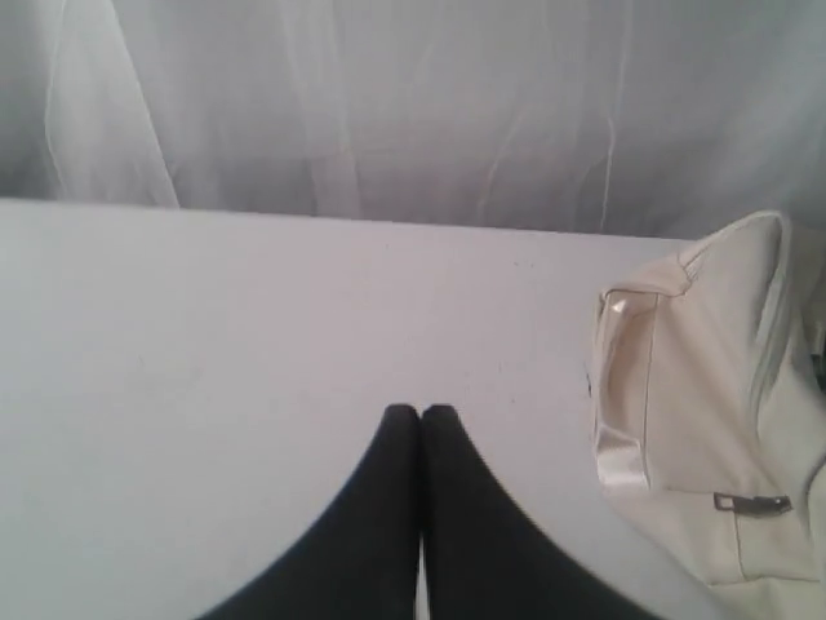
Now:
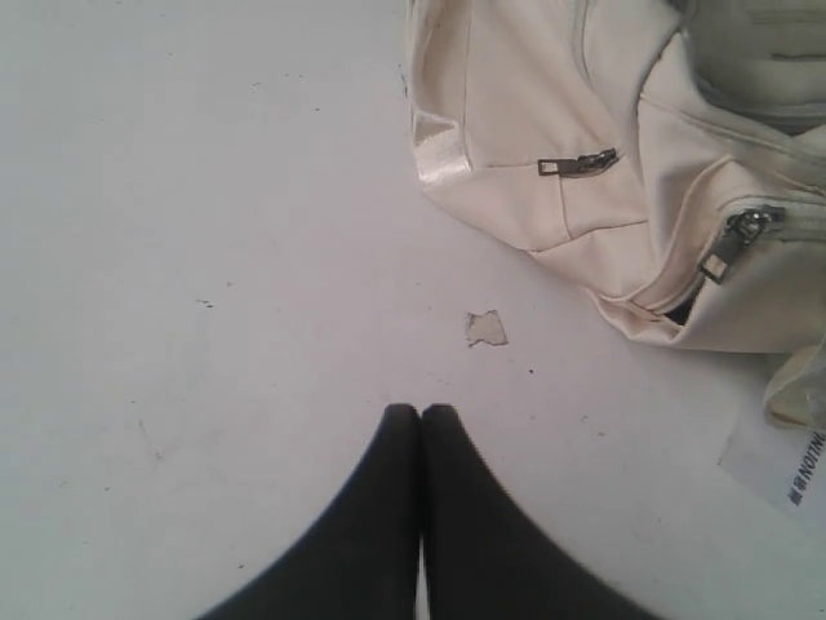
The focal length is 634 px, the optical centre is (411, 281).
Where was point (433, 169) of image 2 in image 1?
[613, 475]
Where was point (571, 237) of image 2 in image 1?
[745, 578]
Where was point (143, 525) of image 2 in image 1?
out of view
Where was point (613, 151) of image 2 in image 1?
[787, 499]
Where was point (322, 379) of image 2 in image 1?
out of view
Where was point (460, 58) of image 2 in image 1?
[641, 379]
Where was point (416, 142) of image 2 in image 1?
[598, 450]
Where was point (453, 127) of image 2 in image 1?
[635, 444]
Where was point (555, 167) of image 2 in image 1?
[731, 503]
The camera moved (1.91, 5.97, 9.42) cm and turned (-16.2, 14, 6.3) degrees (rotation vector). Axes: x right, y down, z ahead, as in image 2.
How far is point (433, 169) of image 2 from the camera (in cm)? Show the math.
In image 1: (613, 475)
Lens distortion: small
Corrected for the turn = (613, 475) rotated by (16.2, -14, -6.3) degrees = (455, 272)
Disparity in y = 272 − 169 = 103 px
Pixels from centre = 272 − 281 = -9 px
Depth = (focal length × move down − pixels from centre × move ahead) / disparity = (634 × 5.97 − (-9) × 9.42) / 103 = (3784.98 − (-84.78)) / 103 = 3869.76 / 103 = 37.6 cm
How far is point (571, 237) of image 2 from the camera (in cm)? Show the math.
In image 1: (745, 578)
Lens distortion: small
Corrected for the turn = (745, 578) rotated by (16.2, -14, -6.3) degrees = (566, 340)
Disparity in y = 340 − 237 = 103 px
Pixels from centre = 340 − 281 = 59 px
Depth = (focal length × move down − pixels from centre × move ahead) / disparity = (634 × 5.97 − 59 × 9.42) / 103 = (3784.98 − 555.78) / 103 = 3229.2 / 103 = 31.4 cm
